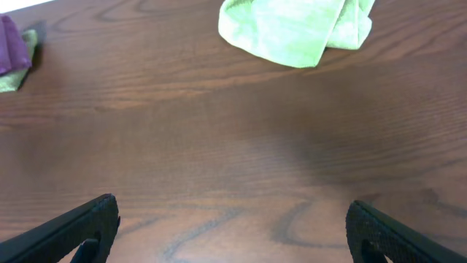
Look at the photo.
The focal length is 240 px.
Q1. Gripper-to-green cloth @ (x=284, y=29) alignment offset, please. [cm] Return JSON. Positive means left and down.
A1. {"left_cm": -7.9, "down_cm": -6.2}

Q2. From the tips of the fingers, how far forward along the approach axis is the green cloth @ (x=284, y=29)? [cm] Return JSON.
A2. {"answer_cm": 32.0}

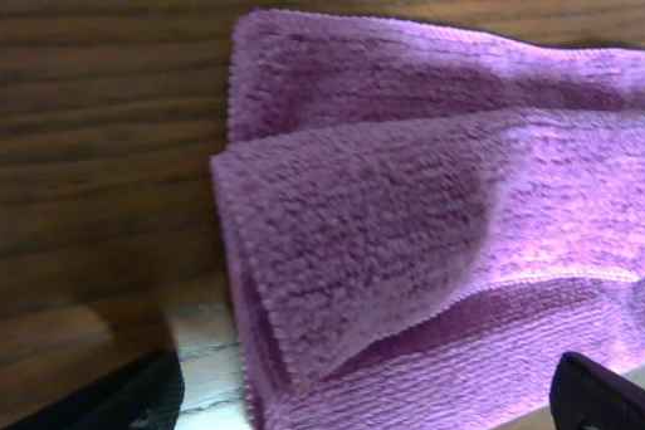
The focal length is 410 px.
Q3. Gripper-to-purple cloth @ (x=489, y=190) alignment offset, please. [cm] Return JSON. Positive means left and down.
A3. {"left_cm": -3.3, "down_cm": -3.5}

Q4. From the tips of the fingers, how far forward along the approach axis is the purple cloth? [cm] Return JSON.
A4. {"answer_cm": 2.5}

